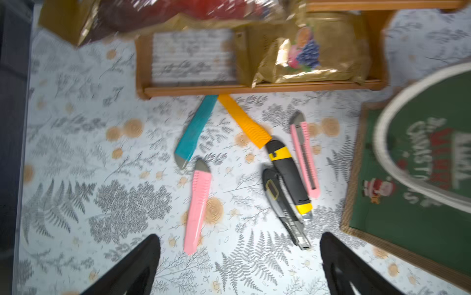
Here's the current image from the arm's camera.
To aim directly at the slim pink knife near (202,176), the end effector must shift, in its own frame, down.
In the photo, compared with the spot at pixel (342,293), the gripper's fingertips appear higher.
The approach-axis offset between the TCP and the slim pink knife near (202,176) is 19.3 centimetres.
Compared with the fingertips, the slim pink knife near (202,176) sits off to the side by 6.8 centimetres left.
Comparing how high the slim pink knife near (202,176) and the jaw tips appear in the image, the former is higher.
